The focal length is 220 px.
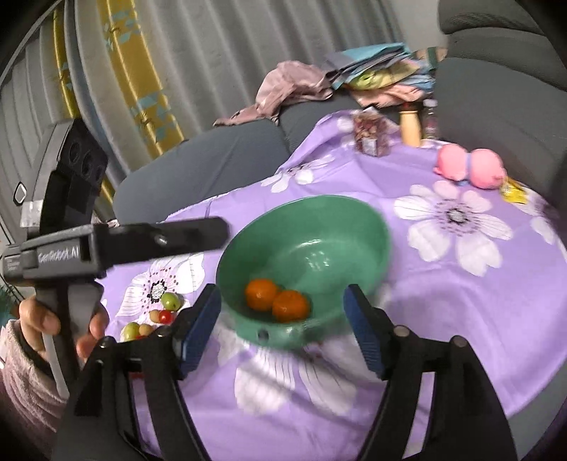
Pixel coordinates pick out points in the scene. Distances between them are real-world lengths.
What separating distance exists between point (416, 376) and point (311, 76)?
0.714 metres

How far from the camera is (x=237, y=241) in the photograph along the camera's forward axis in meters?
0.299

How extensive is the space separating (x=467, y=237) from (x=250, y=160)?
24.88 inches

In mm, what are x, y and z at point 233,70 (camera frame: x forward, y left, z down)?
(852, 259, -812)

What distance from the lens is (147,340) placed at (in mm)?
68

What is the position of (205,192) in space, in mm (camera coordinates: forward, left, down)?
(709, 273, -138)

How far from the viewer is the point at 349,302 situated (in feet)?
0.361

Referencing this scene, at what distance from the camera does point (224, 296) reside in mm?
222

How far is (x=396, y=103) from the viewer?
0.557 meters

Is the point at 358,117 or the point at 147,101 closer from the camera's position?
the point at 358,117

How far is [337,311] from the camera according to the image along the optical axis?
159mm

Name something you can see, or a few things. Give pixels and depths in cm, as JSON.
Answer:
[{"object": "bowl", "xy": [318, 212], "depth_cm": 31.8}]

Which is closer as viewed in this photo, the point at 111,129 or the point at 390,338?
the point at 390,338

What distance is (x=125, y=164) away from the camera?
94.6 centimetres

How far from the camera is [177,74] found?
0.799 meters

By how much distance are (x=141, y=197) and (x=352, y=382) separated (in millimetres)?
872

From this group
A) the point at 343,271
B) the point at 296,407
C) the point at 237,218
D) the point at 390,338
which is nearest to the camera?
the point at 390,338

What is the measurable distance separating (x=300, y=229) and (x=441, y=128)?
1.900 feet
